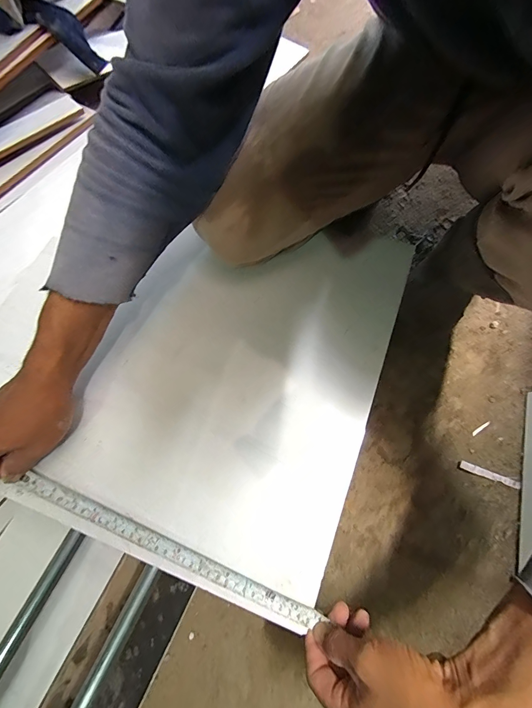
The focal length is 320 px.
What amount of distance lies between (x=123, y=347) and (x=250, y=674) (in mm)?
443

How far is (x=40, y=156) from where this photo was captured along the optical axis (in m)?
0.506

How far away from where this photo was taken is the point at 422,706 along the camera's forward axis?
238 mm

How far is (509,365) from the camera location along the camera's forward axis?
55.1 cm

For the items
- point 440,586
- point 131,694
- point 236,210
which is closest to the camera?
point 236,210

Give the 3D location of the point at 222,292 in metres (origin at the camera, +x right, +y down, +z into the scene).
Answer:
(-0.061, -0.085, 0.444)

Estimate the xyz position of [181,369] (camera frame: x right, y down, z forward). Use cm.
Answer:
(-10.7, 1.9, 41.0)

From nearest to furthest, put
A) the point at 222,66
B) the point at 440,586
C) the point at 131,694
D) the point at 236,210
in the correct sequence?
the point at 222,66 → the point at 236,210 → the point at 131,694 → the point at 440,586

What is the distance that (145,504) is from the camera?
349 mm

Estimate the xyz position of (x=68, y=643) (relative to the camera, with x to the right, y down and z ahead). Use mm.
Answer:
(-228, 334, 375)

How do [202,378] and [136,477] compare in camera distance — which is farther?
[202,378]

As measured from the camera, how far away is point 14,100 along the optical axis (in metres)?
0.518

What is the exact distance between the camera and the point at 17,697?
36.1 cm

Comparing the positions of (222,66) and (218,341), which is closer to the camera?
(222,66)

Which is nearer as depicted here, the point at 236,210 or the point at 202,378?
the point at 236,210

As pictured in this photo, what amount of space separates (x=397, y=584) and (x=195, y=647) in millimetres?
279

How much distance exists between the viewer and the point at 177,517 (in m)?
0.344

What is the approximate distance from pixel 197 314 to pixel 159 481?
0.210 meters

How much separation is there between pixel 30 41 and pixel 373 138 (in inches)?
20.81

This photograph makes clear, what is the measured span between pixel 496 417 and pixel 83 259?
615mm

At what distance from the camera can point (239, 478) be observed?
36.2cm

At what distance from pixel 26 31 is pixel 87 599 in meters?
0.811

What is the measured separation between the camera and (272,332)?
427 mm
